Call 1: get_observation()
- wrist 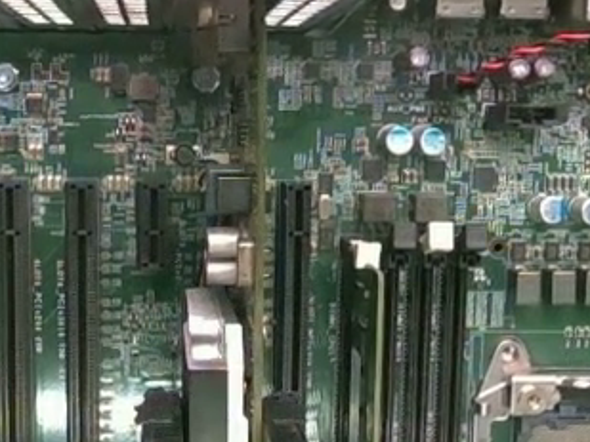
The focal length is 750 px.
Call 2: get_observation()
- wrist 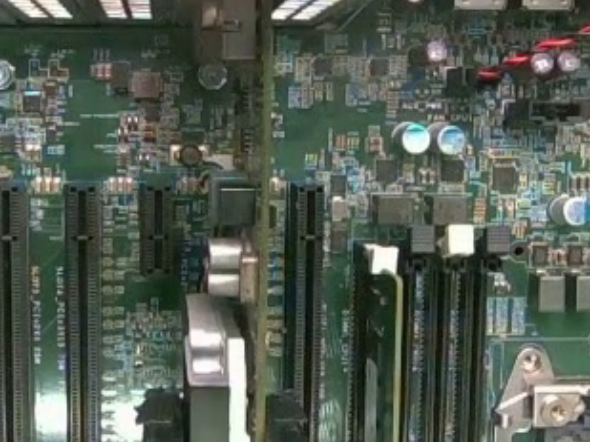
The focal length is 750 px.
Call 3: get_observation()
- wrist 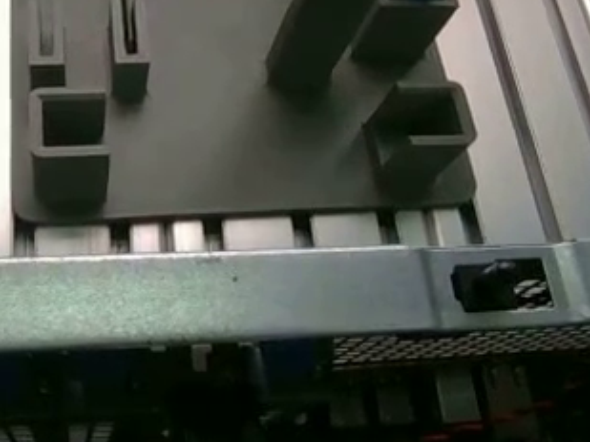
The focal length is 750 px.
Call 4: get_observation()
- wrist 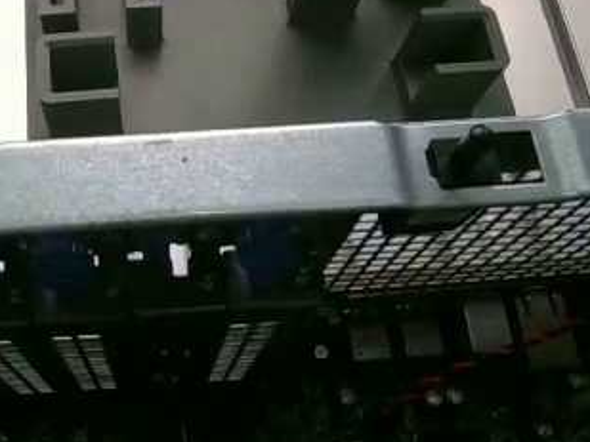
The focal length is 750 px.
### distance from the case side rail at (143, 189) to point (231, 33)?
about 8.9 inches

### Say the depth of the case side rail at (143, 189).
about 4.8 inches

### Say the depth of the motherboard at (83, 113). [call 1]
about 8.3 inches

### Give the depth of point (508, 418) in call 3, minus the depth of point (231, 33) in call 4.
-2.4 inches

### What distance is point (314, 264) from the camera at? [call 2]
about 8.4 inches

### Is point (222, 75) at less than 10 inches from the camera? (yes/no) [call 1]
yes

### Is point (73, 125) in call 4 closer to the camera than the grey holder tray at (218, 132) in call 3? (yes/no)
yes

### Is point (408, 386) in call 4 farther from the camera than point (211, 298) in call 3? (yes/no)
yes

